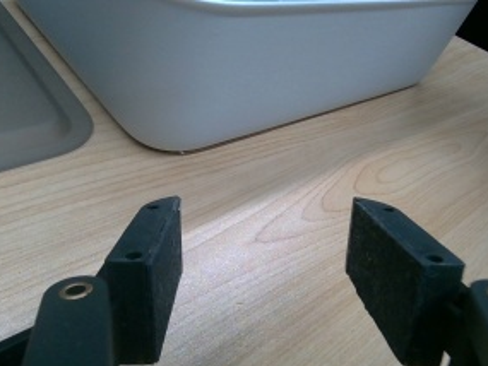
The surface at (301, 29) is 2.5 inches above the table.
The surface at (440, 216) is 0.0 inches above the table.
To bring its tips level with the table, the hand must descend 1.7 inches.
